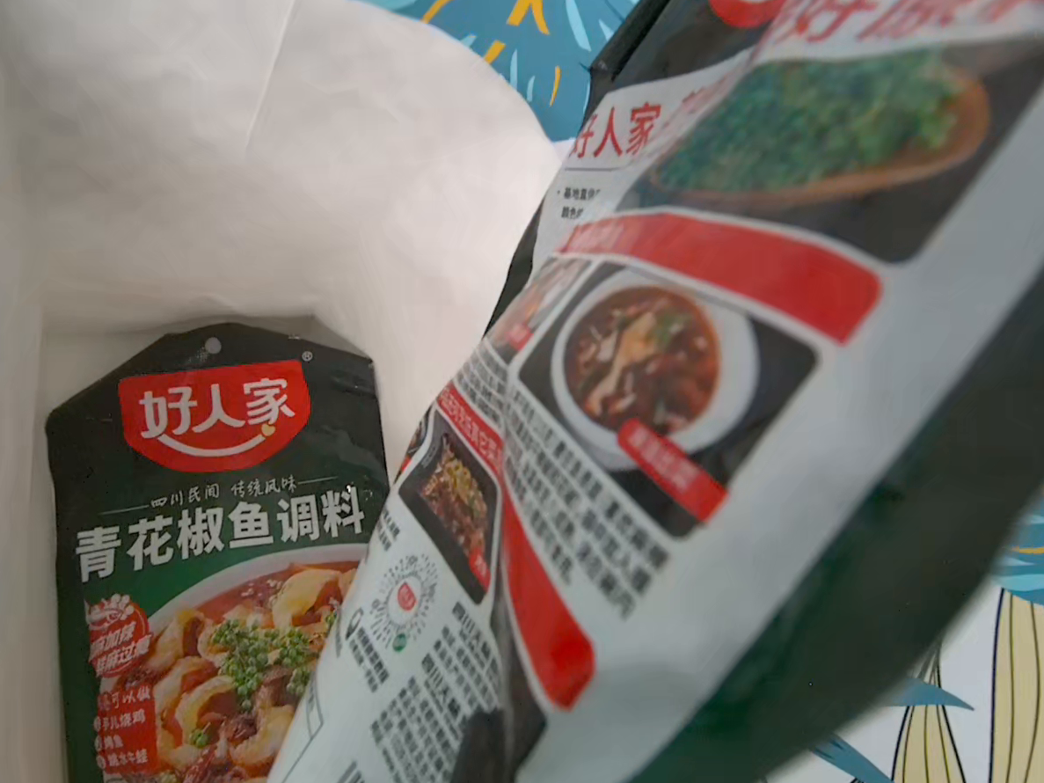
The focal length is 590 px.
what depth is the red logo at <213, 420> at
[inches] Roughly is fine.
The depth is 13 in.
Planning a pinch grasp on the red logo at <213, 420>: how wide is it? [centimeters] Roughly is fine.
Maybe 5 cm.
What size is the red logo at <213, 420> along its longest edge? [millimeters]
99 mm.
